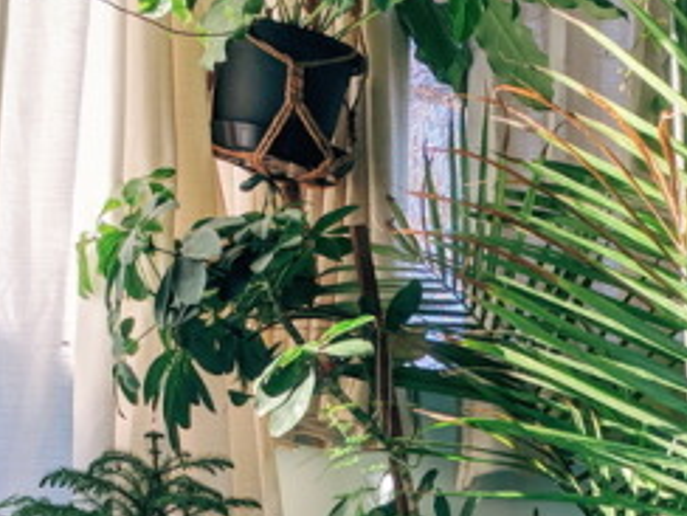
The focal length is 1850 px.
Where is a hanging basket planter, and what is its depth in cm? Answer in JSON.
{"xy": [285, 102], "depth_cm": 211.4}
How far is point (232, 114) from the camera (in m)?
2.14
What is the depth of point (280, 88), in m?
2.12
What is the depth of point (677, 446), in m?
1.82
